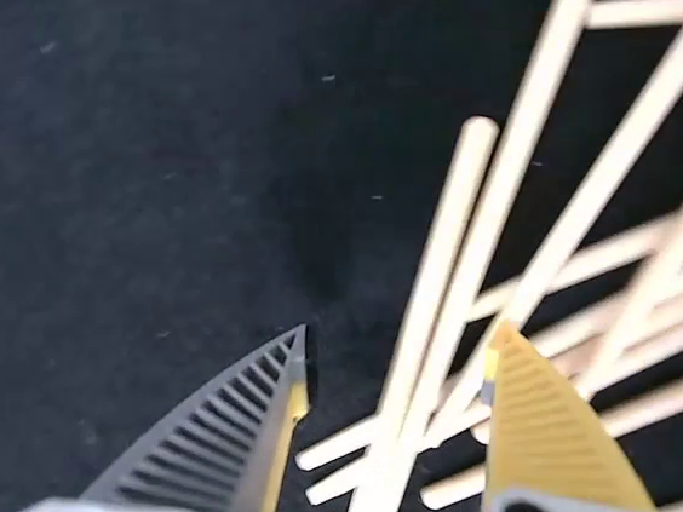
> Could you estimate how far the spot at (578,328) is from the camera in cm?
Estimated at 12.6 centimeters.
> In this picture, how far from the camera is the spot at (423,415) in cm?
It's about 13.2 centimeters away.
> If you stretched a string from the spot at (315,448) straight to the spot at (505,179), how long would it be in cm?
I'd say 8.2 centimeters.
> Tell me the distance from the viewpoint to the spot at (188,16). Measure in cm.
10.9 centimeters from the camera.
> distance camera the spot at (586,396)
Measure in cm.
The camera is 13.0 centimeters from the spot at (586,396).
